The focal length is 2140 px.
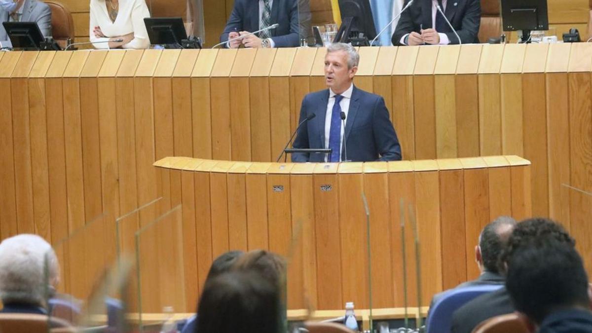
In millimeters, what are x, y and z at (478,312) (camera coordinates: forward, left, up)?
(6031, -514, -409)

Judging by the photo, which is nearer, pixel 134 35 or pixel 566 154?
pixel 566 154

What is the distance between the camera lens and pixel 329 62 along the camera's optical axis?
12.3m

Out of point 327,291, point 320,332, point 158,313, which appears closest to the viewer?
point 320,332

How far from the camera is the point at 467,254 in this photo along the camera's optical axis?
33.4 ft

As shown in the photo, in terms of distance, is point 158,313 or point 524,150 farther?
point 524,150

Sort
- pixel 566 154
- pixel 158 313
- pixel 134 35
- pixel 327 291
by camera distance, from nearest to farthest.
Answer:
pixel 158 313
pixel 327 291
pixel 566 154
pixel 134 35

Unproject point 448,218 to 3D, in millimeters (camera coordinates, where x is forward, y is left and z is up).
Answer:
(10164, -722, -246)

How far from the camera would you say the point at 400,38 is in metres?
14.5

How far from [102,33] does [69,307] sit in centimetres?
1066

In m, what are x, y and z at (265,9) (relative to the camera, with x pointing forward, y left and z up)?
(15.16, 0.22, 1.11)

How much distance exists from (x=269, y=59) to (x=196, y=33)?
223cm

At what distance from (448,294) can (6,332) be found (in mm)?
1651

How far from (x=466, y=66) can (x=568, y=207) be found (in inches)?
42.0

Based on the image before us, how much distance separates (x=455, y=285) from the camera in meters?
10.2

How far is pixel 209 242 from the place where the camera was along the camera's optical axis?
33.8 ft

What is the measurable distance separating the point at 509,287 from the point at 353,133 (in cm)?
767

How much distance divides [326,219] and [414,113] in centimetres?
321

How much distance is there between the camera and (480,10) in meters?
14.6

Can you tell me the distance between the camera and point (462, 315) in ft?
20.0

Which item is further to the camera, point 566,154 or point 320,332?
point 566,154

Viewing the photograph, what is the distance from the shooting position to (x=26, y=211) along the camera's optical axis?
1405cm

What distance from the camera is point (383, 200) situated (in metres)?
10.1
